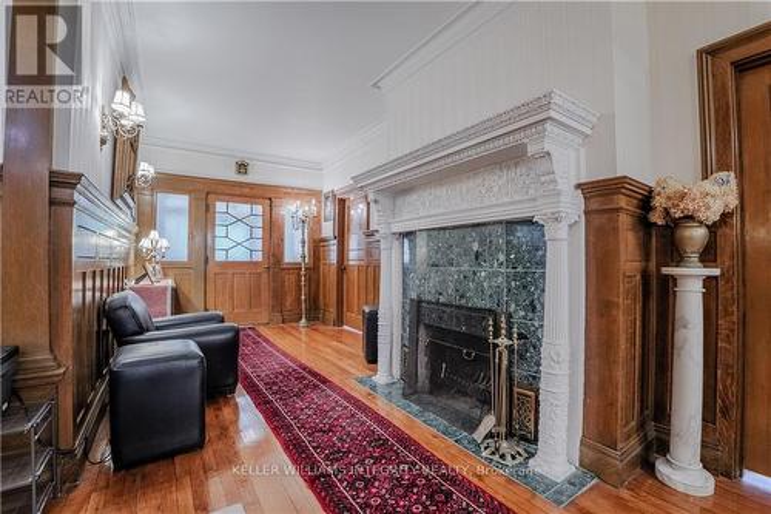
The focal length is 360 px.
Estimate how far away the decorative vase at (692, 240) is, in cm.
184.1
